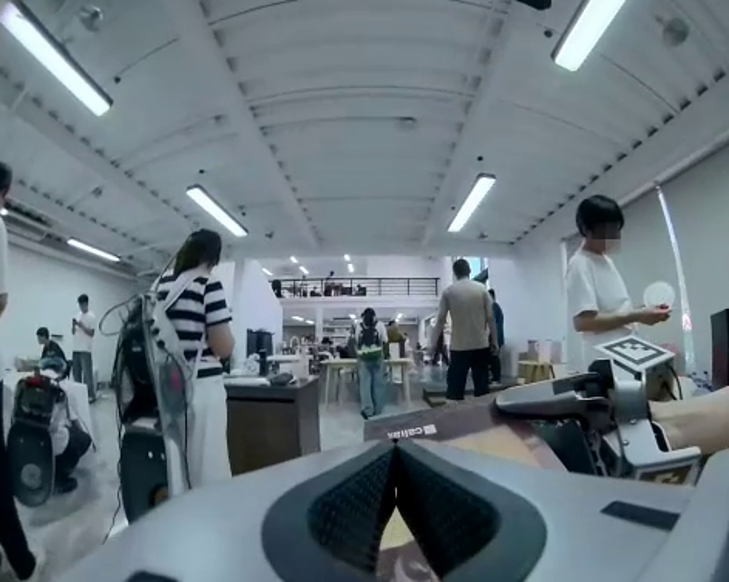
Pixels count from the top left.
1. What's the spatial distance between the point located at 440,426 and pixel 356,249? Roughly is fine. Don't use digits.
Four hundred eleven centimetres.
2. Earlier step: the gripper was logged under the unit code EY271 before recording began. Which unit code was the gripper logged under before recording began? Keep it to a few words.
EY271
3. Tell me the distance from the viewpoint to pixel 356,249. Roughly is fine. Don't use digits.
Four hundred twenty centimetres.
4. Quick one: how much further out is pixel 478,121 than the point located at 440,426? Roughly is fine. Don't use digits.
One hundred forty-seven centimetres.
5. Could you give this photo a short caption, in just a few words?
People working in a bright workshop
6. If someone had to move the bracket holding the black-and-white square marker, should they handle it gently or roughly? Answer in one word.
Gently
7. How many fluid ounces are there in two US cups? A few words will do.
16 fluid ounces
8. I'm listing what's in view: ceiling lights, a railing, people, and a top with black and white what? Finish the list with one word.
Stripes
